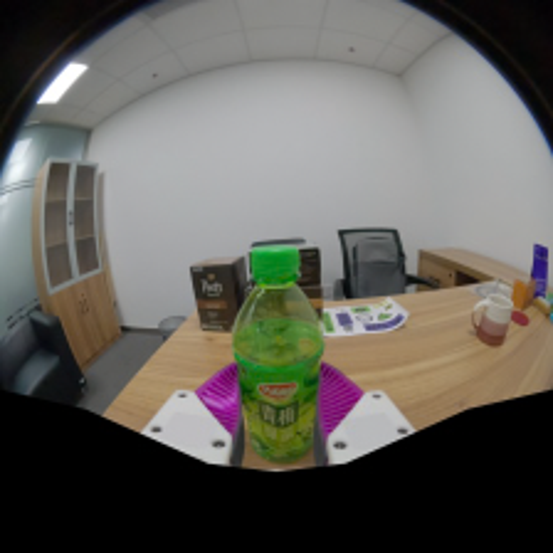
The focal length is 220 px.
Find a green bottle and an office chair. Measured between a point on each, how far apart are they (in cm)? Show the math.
Green bottle: pixel (280, 346), depth ~ 9.6 cm
Office chair: pixel (374, 257), depth ~ 108.9 cm
Difference across the image ~ 53.6 cm
Depth difference = 108.9 - 9.6 = 99.3 cm
Distance = sqrt(difference across the image**2 + depth difference**2) = sqrt(53.6**2 + 99.3**2) = 112.8 cm
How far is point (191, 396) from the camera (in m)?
0.09
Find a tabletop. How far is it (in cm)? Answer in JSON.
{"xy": [420, 346], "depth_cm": 30.2}
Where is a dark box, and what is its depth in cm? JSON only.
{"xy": [216, 295], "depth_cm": 43.2}
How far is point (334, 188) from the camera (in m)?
1.46
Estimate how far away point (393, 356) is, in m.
0.30
